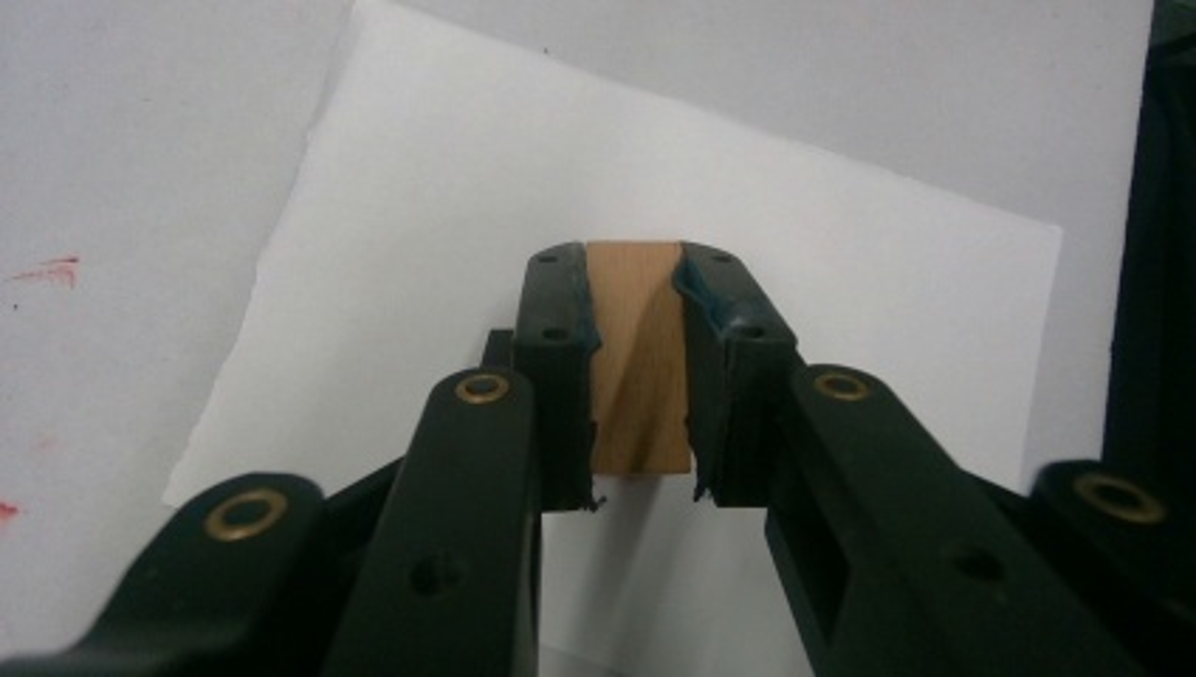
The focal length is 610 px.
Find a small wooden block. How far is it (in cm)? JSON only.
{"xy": [641, 356], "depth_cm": 9.9}
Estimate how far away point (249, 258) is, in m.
0.116
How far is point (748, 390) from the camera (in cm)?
8.3
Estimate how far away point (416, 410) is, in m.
0.111
